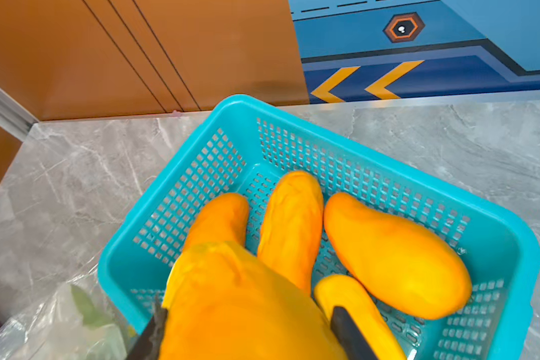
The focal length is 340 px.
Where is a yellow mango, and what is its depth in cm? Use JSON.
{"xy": [395, 256], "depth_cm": 32.2}
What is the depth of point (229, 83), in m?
0.55
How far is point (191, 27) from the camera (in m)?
0.47
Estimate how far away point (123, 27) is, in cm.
49.0
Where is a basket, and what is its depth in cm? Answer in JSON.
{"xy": [251, 141], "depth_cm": 47.0}
